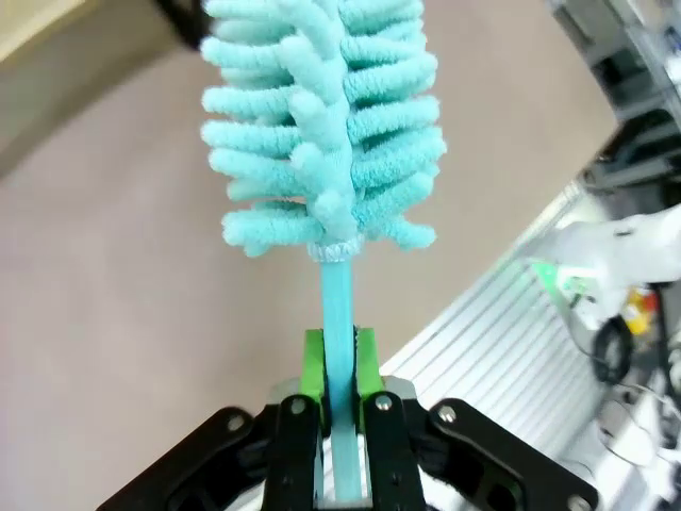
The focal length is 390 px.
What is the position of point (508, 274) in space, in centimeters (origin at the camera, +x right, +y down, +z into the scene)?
(28.5, 2.2, 62.6)

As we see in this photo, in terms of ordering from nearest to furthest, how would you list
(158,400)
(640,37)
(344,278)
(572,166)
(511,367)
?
(344,278), (158,400), (572,166), (511,367), (640,37)

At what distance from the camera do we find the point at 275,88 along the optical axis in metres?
0.089

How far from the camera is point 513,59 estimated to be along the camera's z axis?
49.4 centimetres

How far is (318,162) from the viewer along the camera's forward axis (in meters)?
0.086

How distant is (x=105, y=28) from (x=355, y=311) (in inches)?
17.59

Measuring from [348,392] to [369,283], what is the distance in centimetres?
28.5

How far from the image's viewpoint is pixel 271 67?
0.274 feet

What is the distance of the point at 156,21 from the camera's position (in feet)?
1.167

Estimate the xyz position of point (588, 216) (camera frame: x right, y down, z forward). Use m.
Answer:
(0.502, -0.091, 0.674)

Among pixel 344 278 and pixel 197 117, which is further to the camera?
pixel 197 117

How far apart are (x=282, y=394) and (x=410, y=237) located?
6.4cm

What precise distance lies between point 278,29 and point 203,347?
0.331 m

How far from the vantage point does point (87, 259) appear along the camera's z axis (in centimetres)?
33.0

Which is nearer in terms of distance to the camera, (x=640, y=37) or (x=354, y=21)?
(x=354, y=21)

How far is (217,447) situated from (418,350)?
0.508 metres

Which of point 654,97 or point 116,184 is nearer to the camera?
point 116,184

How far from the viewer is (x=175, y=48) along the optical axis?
0.362m

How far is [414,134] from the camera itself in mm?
100

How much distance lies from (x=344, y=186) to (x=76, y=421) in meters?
0.399

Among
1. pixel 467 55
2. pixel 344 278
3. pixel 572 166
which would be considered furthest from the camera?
pixel 572 166

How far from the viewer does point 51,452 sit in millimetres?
298

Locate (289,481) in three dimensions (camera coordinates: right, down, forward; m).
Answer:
(-0.012, 0.051, 0.079)
